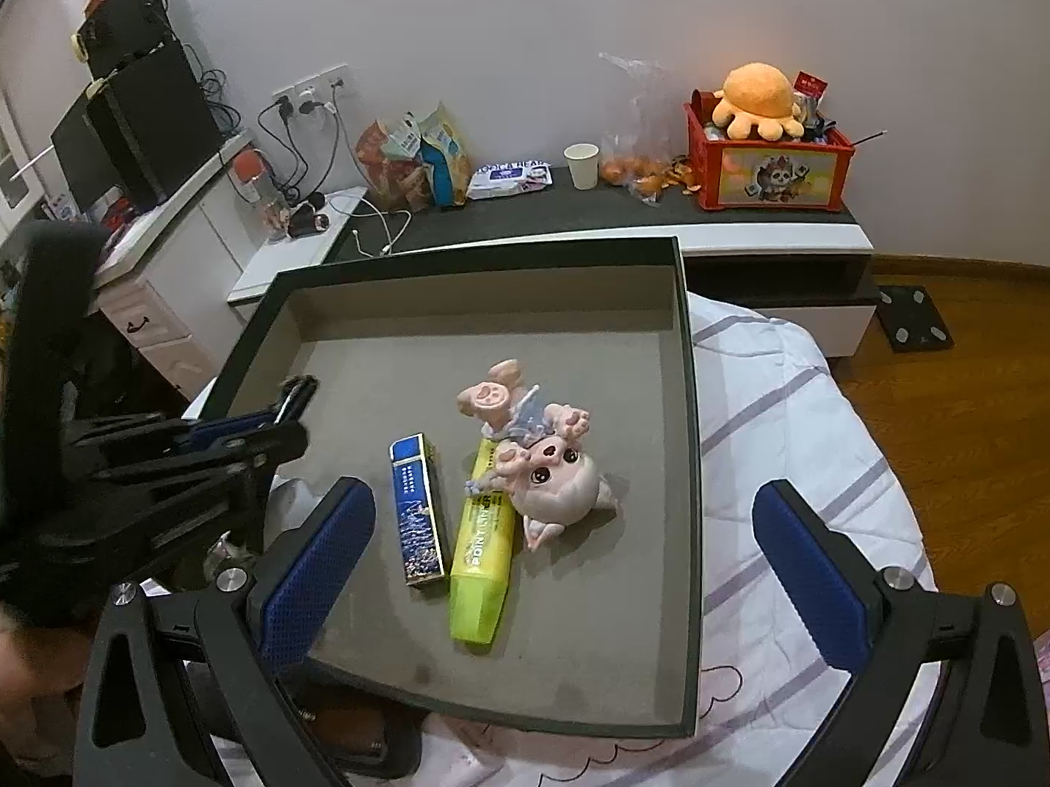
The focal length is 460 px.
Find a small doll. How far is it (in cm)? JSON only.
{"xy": [554, 483], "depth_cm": 18.4}
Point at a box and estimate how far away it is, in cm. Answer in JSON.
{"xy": [791, 175], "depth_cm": 77.8}
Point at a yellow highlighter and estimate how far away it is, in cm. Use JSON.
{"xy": [481, 566], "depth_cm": 18.3}
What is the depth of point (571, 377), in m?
0.26
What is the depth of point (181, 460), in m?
0.12
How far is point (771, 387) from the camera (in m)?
0.24
